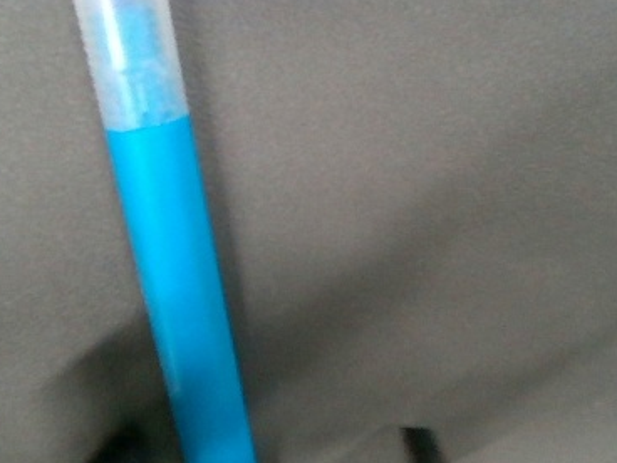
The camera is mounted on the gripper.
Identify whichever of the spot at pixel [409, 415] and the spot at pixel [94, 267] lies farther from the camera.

The spot at pixel [409, 415]

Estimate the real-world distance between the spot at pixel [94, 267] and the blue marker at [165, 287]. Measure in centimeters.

2 centimetres

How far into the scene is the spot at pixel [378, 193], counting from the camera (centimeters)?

14 centimetres

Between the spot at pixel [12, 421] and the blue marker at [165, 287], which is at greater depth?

The spot at pixel [12, 421]

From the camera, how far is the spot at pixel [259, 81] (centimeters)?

12 centimetres

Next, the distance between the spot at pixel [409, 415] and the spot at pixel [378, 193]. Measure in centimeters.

6 centimetres

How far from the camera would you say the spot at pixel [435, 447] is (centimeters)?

14 centimetres

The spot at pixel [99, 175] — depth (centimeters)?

13 centimetres

